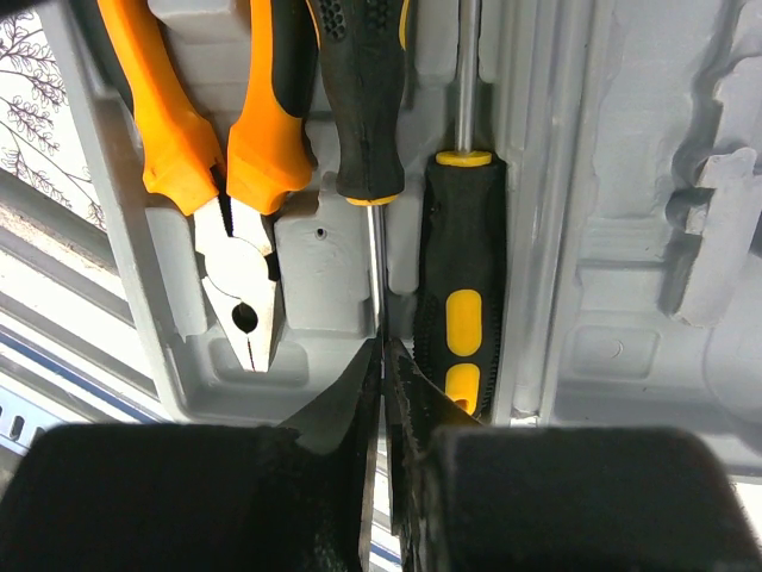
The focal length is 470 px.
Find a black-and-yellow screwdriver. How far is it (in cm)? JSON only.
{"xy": [461, 288], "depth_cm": 12.4}
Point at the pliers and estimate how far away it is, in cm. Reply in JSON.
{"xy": [231, 197], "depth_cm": 12.7}
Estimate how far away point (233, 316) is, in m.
0.146
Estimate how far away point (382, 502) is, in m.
0.201
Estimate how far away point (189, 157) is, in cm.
12.2
